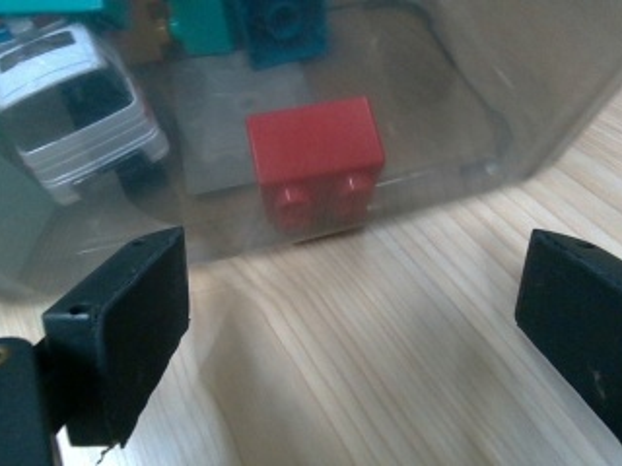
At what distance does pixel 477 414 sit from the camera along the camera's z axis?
0.330 feet

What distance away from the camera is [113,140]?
73 millimetres

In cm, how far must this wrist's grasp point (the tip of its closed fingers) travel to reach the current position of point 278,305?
2.2

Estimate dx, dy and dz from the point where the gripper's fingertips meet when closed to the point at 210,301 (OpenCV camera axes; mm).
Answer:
(-36, 13, 5)

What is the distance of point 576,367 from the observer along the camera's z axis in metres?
0.077

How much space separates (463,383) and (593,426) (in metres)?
0.030

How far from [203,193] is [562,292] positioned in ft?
0.242

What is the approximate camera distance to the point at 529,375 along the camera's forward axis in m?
0.105

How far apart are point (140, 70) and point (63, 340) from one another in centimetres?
4.2

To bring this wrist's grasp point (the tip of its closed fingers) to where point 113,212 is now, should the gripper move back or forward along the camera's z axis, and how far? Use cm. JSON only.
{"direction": "back", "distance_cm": 2.6}

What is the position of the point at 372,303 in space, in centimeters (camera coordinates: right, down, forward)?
(1.7, 1.9, 11.5)

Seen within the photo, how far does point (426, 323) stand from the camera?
0.112 metres

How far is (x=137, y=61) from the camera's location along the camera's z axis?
6.3 centimetres

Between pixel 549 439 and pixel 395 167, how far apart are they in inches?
2.96

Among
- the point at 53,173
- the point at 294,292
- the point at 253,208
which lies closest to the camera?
the point at 53,173

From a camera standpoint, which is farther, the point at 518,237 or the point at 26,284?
the point at 518,237

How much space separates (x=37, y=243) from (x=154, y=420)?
5.0 centimetres

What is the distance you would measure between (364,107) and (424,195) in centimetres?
4.3

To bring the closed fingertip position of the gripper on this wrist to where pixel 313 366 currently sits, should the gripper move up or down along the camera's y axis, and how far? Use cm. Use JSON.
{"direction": "down", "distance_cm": 2.7}

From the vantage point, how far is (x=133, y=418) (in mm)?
70

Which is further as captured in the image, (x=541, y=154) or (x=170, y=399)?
(x=541, y=154)

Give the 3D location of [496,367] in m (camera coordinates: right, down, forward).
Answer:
(0.047, 0.034, 0.106)

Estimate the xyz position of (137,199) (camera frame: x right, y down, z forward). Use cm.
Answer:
(-3.5, -0.7, 8.6)

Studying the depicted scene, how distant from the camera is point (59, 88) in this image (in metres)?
0.063

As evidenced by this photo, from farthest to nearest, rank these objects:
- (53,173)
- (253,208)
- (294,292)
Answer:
(294,292) → (253,208) → (53,173)

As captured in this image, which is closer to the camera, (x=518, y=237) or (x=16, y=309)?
(x=16, y=309)

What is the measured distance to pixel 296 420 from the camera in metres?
0.100
